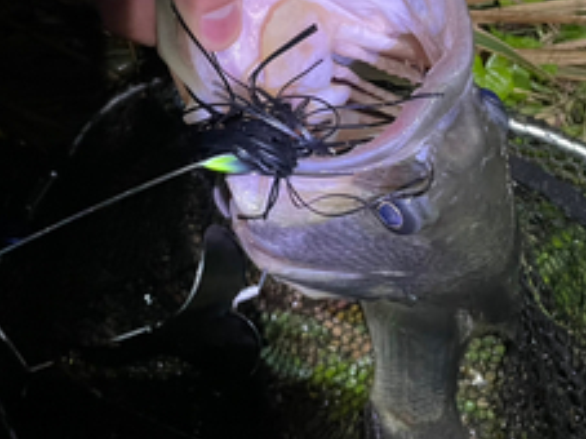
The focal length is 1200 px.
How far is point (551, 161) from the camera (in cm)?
61.5
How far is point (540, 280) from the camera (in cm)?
62.5
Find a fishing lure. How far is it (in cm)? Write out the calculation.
Pixel: (287, 132)
Opposite edges: (189, 89), (419, 194)
Apparent span = sqrt((419 - 189)**2 + (194 - 89)**2) = 253 px
Actual span ~ 9.0 cm
Distance from the camera = focal length * actual span / apparent span = 1200 * 9.0 / 253 = 42.7 cm
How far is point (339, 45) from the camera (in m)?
0.47
